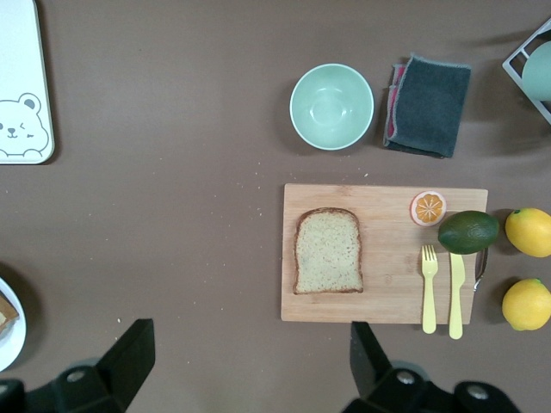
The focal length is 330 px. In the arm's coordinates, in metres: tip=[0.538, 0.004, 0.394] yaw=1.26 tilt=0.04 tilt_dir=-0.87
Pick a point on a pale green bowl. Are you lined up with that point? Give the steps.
Pale green bowl: at (331, 98)
Going straight down, the gripper lands at: (274, 208)
Error right in the picture ~ 0.090 m
Error up in the picture ~ 0.171 m
Picture right, in the arm's axes = (cos(yaw), sin(yaw)) = (cos(1.26), sin(1.26)) = (0.306, 0.952)
Picture up, in the arm's axes = (-sin(yaw), cos(yaw)) = (-0.952, 0.306)
Move = error right * picture right + error up * picture up = 0.090 * (0.306, 0.952) + 0.171 * (-0.952, 0.306) = (-0.135, 0.138) m
Goal = tip + move = (0.538, 0.004) + (-0.135, 0.138) = (0.403, 0.142) m
Distance to move = sqrt((-0.135)**2 + 0.138**2) = 0.193 m
Lined up (within 0.02 m)? 0.193 >= 0.02, so no
